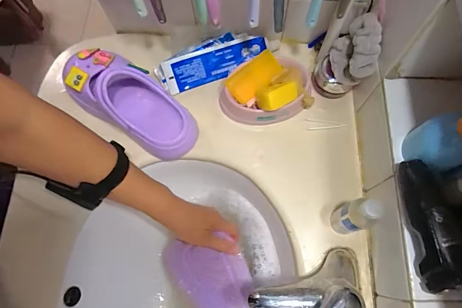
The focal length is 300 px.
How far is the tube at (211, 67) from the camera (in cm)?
52.5
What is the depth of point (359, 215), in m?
0.39
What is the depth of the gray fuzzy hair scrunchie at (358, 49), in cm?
43.6
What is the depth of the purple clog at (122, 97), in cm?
46.5
